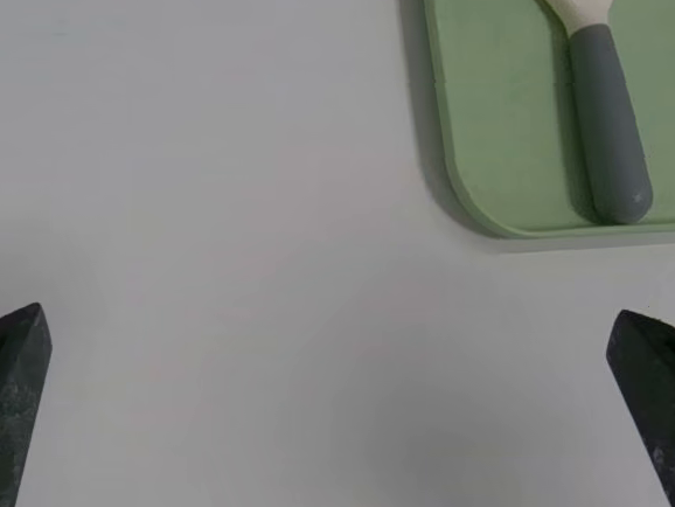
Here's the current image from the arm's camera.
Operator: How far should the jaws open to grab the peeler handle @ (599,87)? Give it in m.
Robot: I'd say 0.02 m.
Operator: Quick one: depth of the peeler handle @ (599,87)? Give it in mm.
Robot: I'd say 313 mm.
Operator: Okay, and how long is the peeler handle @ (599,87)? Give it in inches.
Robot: Around 3 in long.
